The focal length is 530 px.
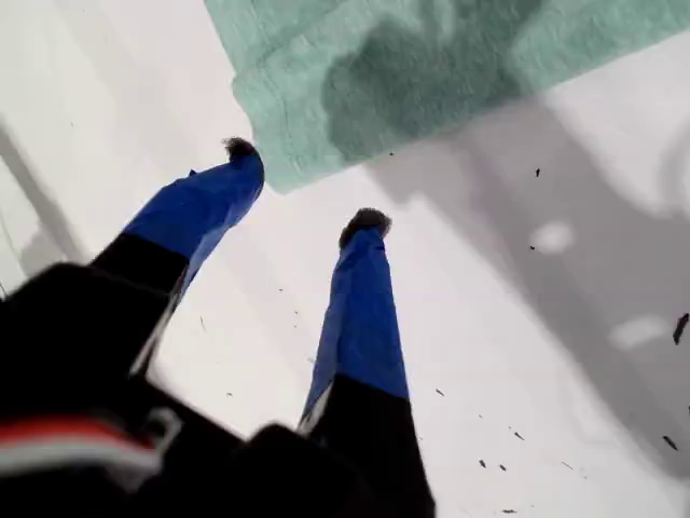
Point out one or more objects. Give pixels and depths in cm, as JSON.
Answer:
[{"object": "t-shirt", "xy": [431, 65], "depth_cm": 17.5}]

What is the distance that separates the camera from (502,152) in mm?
176

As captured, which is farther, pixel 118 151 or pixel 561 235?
pixel 118 151

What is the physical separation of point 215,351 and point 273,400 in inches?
1.94

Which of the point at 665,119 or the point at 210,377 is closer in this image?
the point at 665,119

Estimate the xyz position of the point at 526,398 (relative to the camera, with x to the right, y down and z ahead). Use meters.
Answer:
(0.076, 0.057, 0.217)

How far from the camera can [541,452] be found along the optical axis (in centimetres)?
22.6

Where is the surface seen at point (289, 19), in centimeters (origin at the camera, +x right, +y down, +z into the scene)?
(-1.9, -8.9, 19.8)

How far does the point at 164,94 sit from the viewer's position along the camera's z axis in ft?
0.843

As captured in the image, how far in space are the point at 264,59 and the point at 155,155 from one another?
10.1 centimetres

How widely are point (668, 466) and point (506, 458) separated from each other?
64 mm

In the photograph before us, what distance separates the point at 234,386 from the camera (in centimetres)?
33.8

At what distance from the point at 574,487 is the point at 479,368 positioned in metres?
0.063

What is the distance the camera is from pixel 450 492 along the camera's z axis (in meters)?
0.270

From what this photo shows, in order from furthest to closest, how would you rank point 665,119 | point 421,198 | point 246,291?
point 246,291, point 421,198, point 665,119

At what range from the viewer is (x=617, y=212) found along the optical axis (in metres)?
0.165

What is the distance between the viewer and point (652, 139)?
150mm

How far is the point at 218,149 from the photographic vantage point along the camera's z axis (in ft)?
0.829
